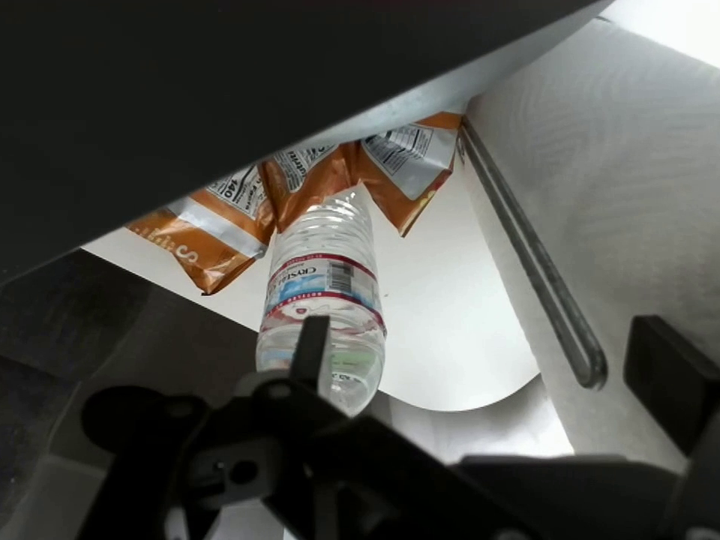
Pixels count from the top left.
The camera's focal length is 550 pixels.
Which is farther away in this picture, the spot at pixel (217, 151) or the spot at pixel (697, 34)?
the spot at pixel (697, 34)
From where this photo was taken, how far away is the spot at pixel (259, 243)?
37.3 centimeters
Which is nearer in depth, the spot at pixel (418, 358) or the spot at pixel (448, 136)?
the spot at pixel (448, 136)
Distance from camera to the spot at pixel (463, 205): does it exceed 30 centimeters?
yes
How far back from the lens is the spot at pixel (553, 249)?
20.0 centimeters
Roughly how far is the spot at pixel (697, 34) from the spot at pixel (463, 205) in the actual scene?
17.6 centimeters
